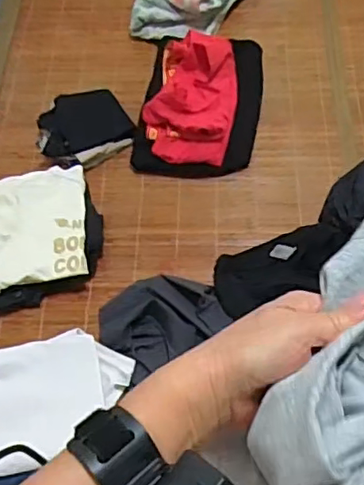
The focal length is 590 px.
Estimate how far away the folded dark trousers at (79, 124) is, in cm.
110.4
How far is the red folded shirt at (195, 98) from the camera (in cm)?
108.9
